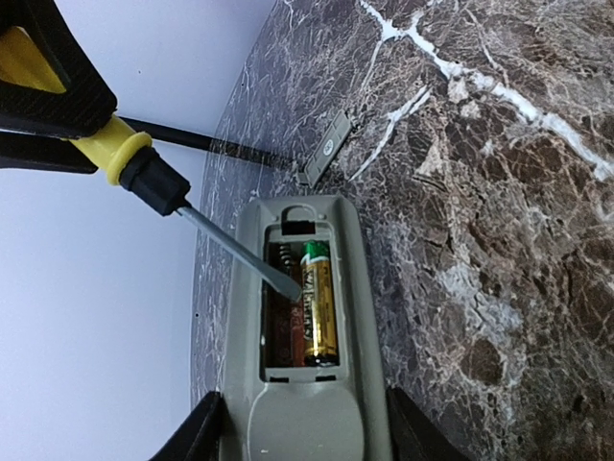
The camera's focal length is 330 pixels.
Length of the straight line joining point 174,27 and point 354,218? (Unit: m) 0.687 m.
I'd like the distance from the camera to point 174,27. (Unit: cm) 57.7 cm.
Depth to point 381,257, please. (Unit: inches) 6.0 in.
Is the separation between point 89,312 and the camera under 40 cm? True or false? False.
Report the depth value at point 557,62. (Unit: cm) 7.8 cm.
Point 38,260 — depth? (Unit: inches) 21.0 in.
